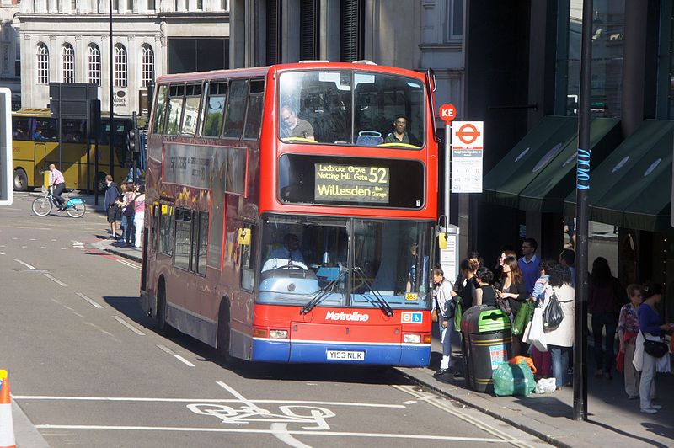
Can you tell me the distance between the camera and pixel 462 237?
2672 cm

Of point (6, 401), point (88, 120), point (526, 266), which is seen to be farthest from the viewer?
point (88, 120)

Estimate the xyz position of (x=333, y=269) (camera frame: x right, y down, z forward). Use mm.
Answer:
(-51, 620, 16578)

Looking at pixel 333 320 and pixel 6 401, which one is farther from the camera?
pixel 333 320

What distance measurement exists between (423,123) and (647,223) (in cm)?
336

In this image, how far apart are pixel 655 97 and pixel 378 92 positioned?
194 inches

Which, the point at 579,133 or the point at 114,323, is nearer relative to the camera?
the point at 579,133

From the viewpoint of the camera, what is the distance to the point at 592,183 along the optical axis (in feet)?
64.3

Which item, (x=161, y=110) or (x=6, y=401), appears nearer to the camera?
(x=6, y=401)

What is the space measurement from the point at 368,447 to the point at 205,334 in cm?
724

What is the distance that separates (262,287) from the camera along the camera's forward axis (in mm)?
16594

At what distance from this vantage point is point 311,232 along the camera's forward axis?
54.1 ft

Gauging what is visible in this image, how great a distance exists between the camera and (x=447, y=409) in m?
15.5

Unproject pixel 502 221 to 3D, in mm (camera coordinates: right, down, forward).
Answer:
(3503, -62, 25969)

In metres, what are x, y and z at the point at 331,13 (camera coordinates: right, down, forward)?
(-0.15, -5.91, 34.50)

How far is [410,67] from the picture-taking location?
28.8m

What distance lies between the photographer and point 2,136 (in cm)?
934

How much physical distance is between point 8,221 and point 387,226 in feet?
112

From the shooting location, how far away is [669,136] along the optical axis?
1820 centimetres

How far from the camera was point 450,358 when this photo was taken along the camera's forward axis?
60.1 feet

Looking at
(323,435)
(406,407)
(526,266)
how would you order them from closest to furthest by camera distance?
(323,435) → (406,407) → (526,266)

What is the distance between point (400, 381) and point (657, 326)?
171 inches

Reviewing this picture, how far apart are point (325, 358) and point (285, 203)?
2.19m
